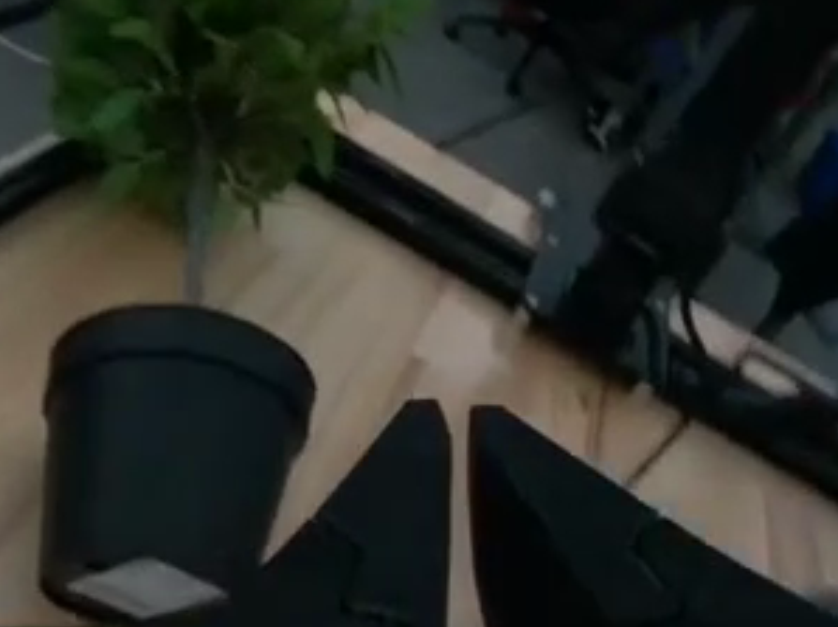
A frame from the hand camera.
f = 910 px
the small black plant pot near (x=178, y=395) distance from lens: 35.3 cm.
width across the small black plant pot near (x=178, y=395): 9.6 cm.
